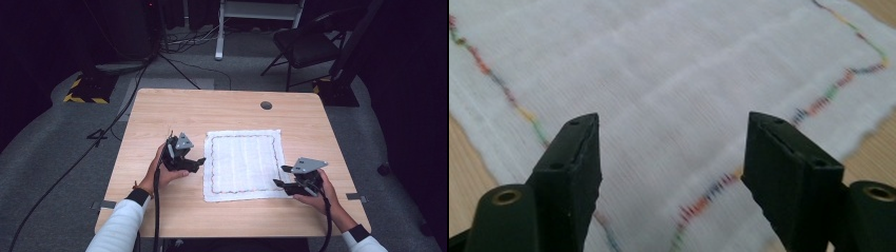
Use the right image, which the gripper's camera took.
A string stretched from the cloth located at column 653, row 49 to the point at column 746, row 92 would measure 6.2 cm.
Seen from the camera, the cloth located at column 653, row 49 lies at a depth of 19.1 cm.
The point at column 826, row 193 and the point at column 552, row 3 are 19.0 cm apart.
